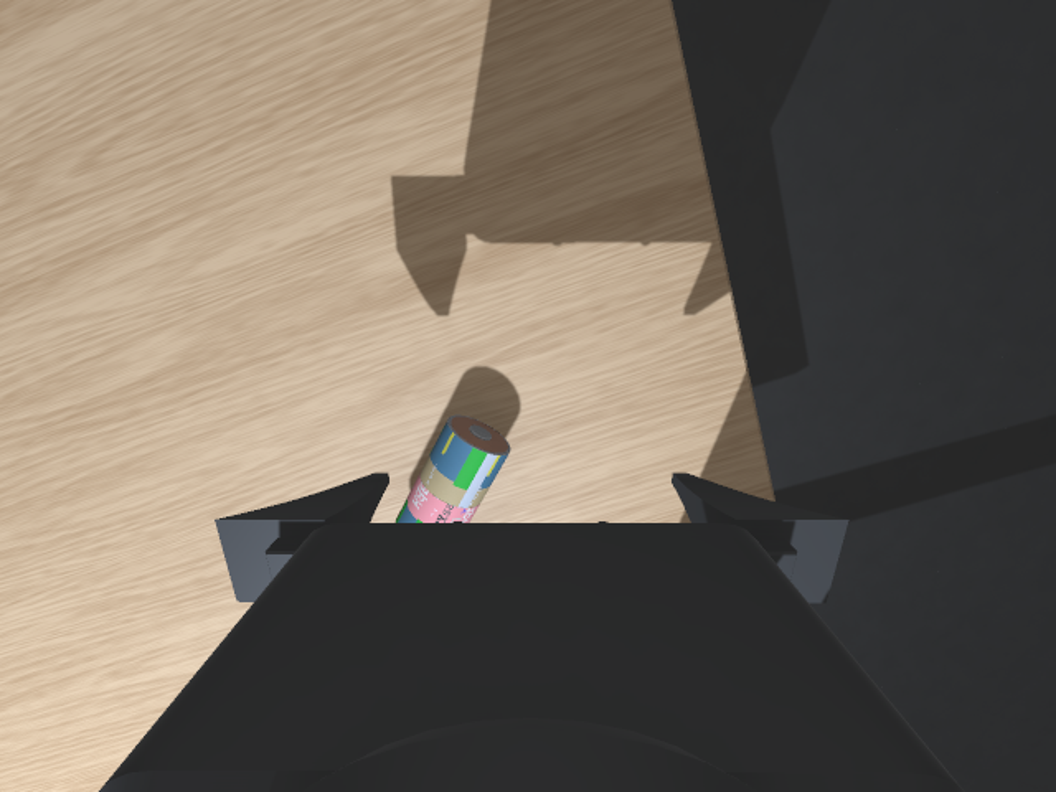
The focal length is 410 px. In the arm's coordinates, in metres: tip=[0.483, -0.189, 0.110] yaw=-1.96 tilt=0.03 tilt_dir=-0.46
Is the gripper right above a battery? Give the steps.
Battery: pixel (456, 472)
Going straight down, the gripper lands at: (529, 420)
Offset right in the image ≈ -0.032 m
Offset up in the image ≈ -0.013 m
Image right, in the arm's axes = (cos(yaw), sin(yaw)) = (cos(-1.96), sin(-1.96)) = (-0.379, -0.925)
Image up, in the arm's axes = (-sin(yaw), cos(yaw)) = (0.925, -0.379)
Move = offset right × image right + offset up × image up = -0.032 × (-0.379, -0.925) + (-0.013) × (0.925, -0.379) = (0.000, 0.035) m
New position = tip + move = (0.483, -0.189) + (0.000, 0.035) = (0.483, -0.154) m
Distance to move = √(0.000² + 0.035²) = 0.035 m
Lined up (within 0.02 m)? 0.035 ≥ 0.02, so no
